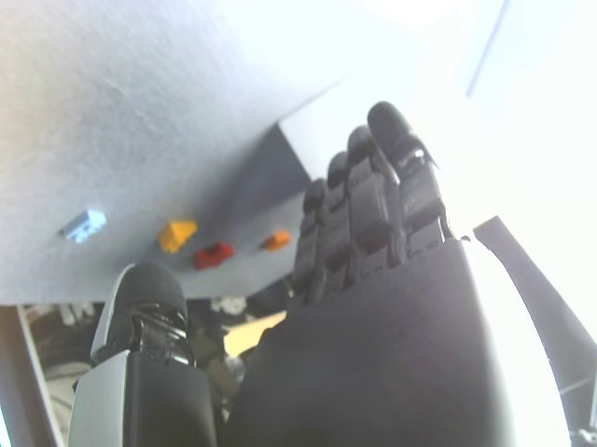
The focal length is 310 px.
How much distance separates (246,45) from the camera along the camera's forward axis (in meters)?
0.201

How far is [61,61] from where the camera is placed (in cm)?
15.4

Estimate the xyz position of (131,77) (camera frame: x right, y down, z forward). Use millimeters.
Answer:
(-112, -96, 181)

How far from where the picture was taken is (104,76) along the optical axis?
0.173 m

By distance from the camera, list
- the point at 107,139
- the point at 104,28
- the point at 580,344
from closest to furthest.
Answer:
the point at 104,28, the point at 107,139, the point at 580,344

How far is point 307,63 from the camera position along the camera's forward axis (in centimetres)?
24.2

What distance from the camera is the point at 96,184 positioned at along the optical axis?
243mm

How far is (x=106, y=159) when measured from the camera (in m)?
0.226

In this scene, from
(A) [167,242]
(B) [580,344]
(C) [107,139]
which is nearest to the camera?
(C) [107,139]

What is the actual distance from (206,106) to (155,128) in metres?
0.040

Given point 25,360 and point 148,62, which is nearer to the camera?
point 148,62

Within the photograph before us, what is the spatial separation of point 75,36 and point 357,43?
19.2 cm

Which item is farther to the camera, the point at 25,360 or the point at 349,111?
the point at 25,360

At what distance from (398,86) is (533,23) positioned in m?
0.182

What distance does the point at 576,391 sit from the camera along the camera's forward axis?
1.606 ft

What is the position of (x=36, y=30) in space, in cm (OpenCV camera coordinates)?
(-13.2, -9.7, 13.7)

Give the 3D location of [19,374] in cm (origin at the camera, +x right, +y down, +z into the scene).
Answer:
(-50.0, 22.9, 49.5)

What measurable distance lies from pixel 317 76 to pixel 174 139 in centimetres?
12.8

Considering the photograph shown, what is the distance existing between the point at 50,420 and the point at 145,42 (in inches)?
25.17

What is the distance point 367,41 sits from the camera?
0.832 ft

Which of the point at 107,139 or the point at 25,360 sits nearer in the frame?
the point at 107,139

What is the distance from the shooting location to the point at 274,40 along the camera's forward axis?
20.9 centimetres

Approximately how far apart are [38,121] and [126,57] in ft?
0.214
